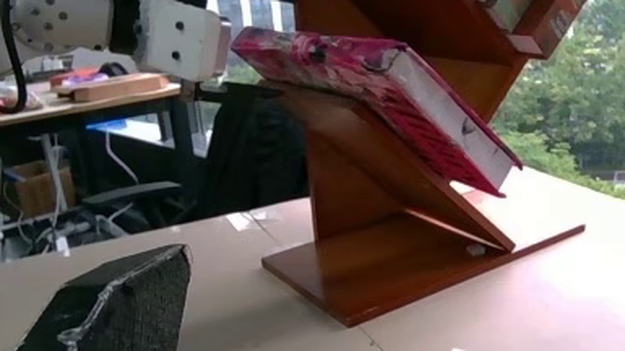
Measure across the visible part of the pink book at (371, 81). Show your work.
Actual size ≈ 19.3 cm
Edges: (283, 32), (521, 165)
Apparent size = √((521 − 283)² + (165 − 32)²) = 273 px
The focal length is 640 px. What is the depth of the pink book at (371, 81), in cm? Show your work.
Depth = focal length × actual size ÷ apparent size = 640 × 19.3 ÷ 273 = 45.2 cm
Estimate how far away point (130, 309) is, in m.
0.08
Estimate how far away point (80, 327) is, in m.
0.07
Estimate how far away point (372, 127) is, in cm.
48.2
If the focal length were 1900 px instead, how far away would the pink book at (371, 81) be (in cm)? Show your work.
Depth = focal length × actual size ÷ apparent size = 1900 × 19.3 ÷ 273 = 134.3 cm
